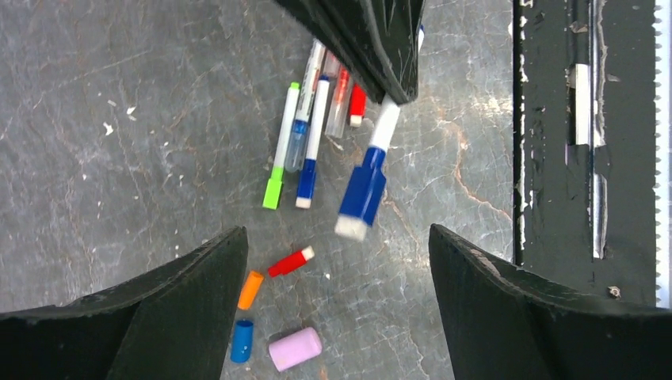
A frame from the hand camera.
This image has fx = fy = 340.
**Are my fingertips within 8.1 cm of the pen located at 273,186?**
no

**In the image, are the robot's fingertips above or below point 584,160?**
The robot's fingertips appear below point 584,160 in the image.

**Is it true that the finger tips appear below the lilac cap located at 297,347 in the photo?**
No.

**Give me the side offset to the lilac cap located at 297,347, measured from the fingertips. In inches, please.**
Should be 1.3 in left.

